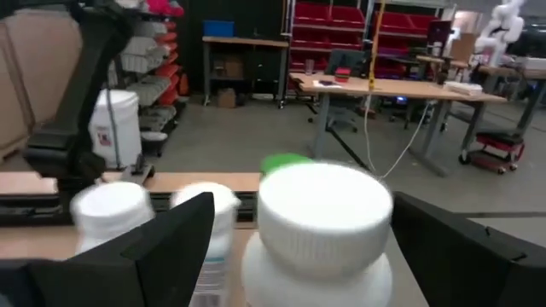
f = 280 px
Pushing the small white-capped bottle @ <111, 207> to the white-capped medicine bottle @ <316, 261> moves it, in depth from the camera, closer
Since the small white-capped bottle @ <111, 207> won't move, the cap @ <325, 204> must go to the left in the image to meet it.
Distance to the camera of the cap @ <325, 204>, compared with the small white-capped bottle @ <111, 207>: closer.
